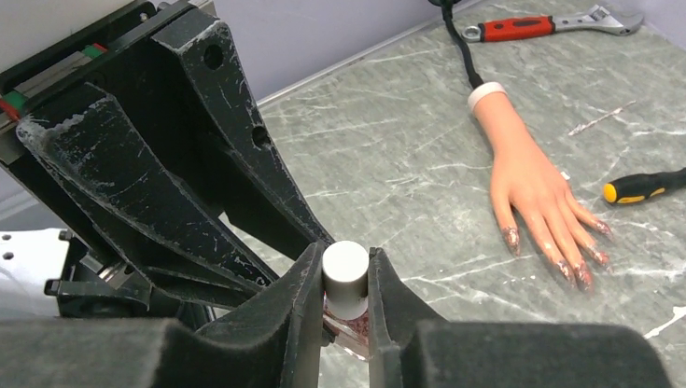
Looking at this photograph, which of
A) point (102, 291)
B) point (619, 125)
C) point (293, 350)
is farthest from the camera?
point (619, 125)

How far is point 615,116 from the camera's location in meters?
0.500

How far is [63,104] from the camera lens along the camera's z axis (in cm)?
10.4

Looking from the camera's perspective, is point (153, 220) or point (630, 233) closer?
point (153, 220)

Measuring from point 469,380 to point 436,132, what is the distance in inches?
20.85

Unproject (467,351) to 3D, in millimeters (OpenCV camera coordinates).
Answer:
(10, 13, 31)

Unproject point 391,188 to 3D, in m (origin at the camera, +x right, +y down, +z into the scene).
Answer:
(0.061, -0.006, 0.504)

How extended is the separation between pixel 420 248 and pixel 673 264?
0.259 meters

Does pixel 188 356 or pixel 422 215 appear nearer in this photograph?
pixel 188 356

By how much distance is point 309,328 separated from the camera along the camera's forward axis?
9.4 cm

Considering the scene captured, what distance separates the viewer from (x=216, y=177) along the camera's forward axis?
0.164 m

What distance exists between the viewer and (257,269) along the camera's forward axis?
14.7 centimetres

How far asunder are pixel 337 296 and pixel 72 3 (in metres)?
0.113

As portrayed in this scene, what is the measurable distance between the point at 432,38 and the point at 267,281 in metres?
0.586

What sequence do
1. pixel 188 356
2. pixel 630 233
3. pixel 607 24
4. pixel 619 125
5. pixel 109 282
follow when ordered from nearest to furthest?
pixel 188 356 < pixel 109 282 < pixel 630 233 < pixel 619 125 < pixel 607 24

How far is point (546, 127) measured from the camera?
1.674 feet

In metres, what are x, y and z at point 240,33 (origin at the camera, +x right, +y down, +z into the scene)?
(-0.144, -0.227, 0.583)

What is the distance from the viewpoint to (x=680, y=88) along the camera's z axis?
0.504 m

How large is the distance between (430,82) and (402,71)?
0.049m

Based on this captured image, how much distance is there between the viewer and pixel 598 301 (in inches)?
15.31

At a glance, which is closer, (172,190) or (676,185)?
(172,190)

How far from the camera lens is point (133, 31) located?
0.120 m

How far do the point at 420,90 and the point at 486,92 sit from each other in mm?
112
